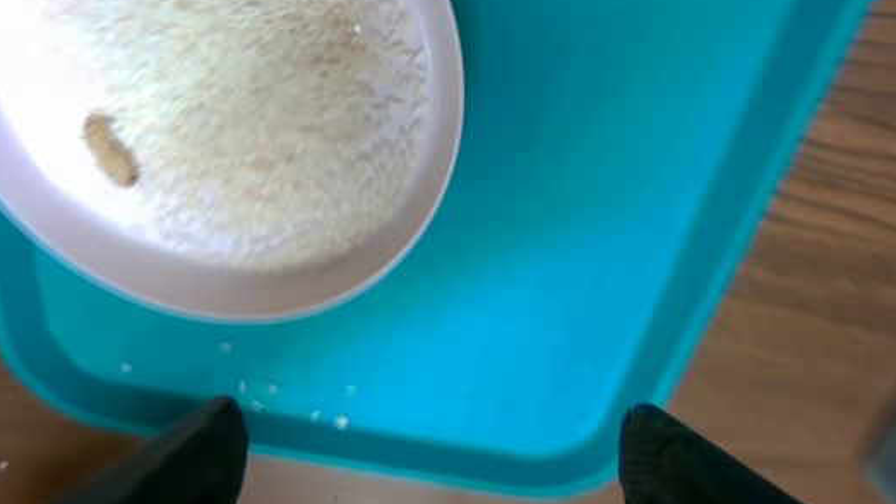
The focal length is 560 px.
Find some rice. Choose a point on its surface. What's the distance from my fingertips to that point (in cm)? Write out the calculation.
Where the fingertips would meet: at (430, 427), depth ≈ 9.5 cm
Rice: at (218, 31), depth ≈ 18.8 cm
Forward = object depth − fingertip depth = 18.8 − 9.5 = 9.3 cm
Right of the fingertips ≈ -7.3 cm
Down from the fingertips ≈ -10.1 cm
Total distance = √(forward² + right² + down²) = √(9.3² + (-7.3)² + (-10.1)²) = 15.5 cm
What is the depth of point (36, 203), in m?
0.218
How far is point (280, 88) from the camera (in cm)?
19.7
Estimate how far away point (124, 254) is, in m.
0.231
